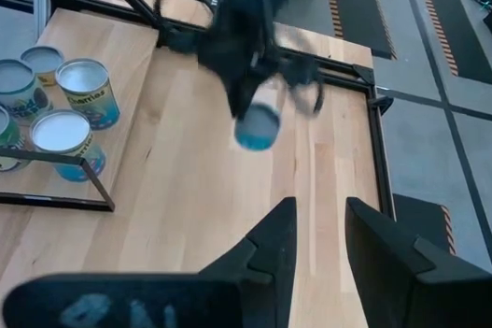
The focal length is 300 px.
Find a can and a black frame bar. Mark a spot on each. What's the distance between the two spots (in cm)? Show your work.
Can: at (80, 74), depth ≈ 45.4 cm
Black frame bar: at (358, 82), depth ≈ 81.1 cm
Offset in the image plane ≈ 51.3 cm
Depth offset = 81.1 − 45.4 = 35.7 cm
Distance = √(offset in the image plane² + depth offset²) = √(51.3² + 35.7²) = 62.5 cm
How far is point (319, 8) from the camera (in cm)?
248.0
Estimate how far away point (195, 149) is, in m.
0.602
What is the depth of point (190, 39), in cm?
38.5
